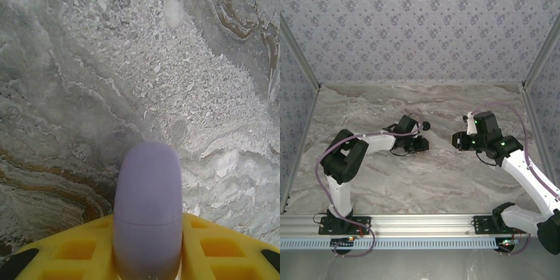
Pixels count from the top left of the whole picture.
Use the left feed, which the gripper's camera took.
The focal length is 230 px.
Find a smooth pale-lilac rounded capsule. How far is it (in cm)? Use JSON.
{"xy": [147, 204], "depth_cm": 6.6}
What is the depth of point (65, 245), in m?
0.07
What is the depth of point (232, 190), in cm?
15.4
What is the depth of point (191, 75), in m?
0.12
